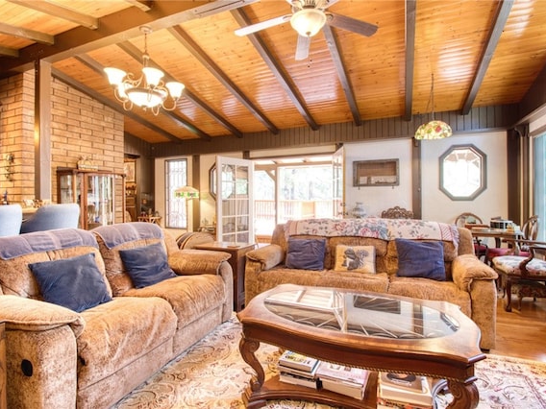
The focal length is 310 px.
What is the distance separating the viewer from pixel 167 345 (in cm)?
204

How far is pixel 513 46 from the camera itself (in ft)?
11.9

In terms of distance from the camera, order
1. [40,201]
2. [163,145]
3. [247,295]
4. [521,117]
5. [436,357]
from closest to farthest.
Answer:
[436,357] → [247,295] → [40,201] → [521,117] → [163,145]

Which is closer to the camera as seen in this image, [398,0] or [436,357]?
[436,357]

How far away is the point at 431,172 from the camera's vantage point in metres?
5.39

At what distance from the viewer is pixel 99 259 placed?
90.5 inches

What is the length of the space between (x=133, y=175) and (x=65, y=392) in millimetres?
7007

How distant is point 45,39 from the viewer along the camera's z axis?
3734 millimetres

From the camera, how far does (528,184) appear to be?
4646 millimetres

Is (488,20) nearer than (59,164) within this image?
Yes

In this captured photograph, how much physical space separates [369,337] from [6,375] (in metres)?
1.60

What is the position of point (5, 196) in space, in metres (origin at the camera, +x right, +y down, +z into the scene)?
(-3.32, -0.10, 3.85)

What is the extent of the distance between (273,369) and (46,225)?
265 cm

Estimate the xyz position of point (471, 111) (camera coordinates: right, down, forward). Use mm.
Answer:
(3285, -1534, 5046)

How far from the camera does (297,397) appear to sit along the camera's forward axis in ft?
5.72

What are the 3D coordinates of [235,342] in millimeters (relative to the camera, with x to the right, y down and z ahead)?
(-299, 1118, 2491)

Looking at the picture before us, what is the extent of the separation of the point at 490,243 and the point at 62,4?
22.3 feet

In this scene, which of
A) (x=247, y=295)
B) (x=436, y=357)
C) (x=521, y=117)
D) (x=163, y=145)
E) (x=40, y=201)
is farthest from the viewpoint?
(x=163, y=145)

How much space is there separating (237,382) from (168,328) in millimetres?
560

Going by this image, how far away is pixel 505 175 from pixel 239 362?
515cm

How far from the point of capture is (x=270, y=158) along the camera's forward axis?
6817mm

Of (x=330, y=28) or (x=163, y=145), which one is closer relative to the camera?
(x=330, y=28)

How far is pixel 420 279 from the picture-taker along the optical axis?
107 inches
